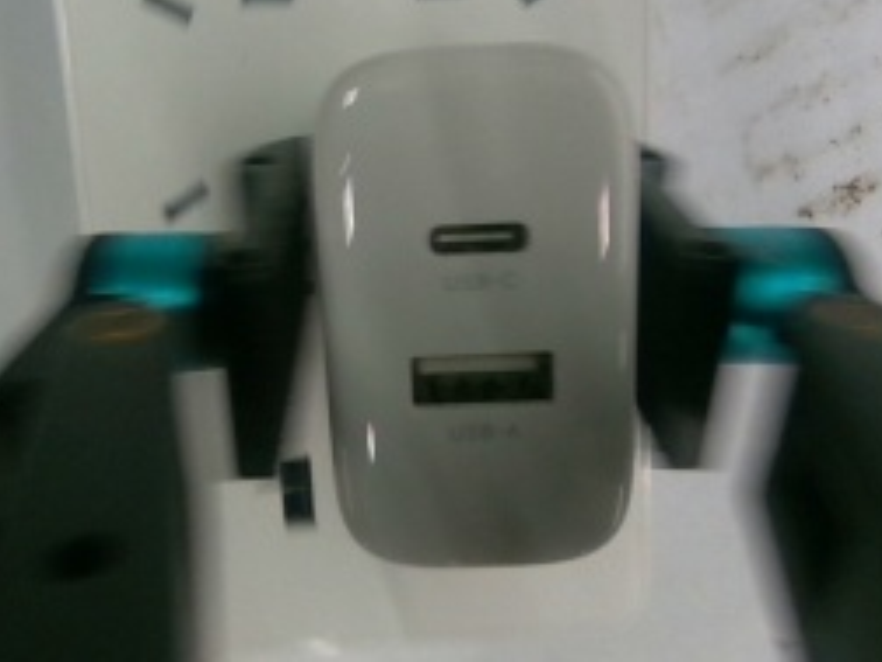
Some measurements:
From one end to the other, the white charger at column 474, row 162 is roughly 6.1 centimeters.
The white charger at column 474, row 162 measures 3.5 centimeters across.
The distance from the camera to the white charger at column 474, row 162 is 8.2 centimeters.
